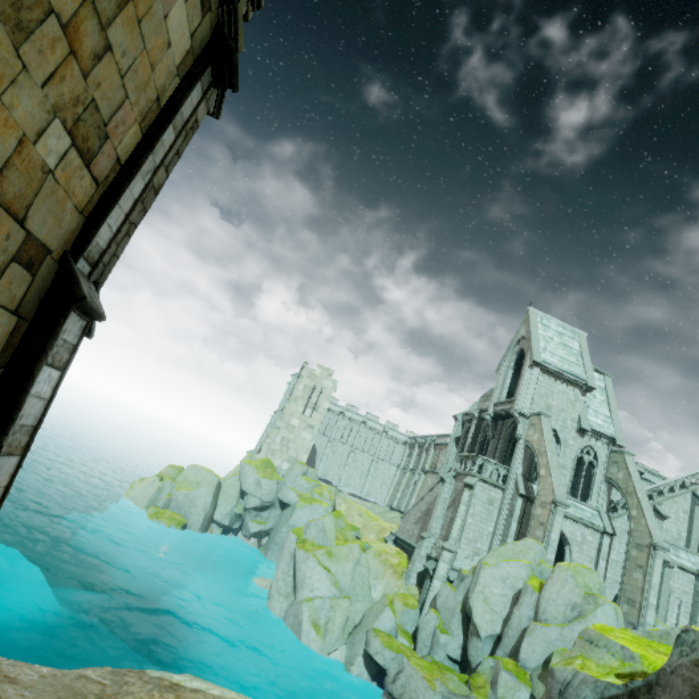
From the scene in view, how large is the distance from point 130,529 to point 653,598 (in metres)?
40.0

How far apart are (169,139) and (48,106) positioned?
2553mm

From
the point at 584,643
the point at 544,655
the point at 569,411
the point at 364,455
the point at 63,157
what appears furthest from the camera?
the point at 364,455

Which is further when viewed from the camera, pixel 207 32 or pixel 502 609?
pixel 502 609

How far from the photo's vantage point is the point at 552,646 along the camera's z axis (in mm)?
18966

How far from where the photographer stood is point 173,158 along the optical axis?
7339 millimetres

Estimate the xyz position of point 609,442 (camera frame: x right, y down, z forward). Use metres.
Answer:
(19.64, 7.04, 33.12)

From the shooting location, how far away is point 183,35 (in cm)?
612

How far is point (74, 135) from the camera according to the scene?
4858 mm

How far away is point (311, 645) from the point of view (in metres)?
25.4

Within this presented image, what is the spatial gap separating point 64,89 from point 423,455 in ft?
192

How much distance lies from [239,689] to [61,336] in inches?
909

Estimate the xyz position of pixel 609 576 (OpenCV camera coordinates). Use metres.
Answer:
(18.67, 16.37, 31.57)

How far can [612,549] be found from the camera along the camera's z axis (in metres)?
32.1

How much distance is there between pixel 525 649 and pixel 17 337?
23.1 meters

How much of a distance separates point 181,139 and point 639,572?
109 ft

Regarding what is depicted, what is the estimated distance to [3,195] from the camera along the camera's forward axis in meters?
4.15

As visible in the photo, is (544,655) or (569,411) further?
(569,411)

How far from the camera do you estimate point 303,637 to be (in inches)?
1013

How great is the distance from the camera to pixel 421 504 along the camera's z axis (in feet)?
122

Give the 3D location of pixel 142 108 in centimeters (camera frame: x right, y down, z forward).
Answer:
(-297, -345, 591)

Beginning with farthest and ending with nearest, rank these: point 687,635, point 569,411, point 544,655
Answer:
point 569,411 → point 544,655 → point 687,635

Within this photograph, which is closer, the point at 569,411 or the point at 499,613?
the point at 499,613
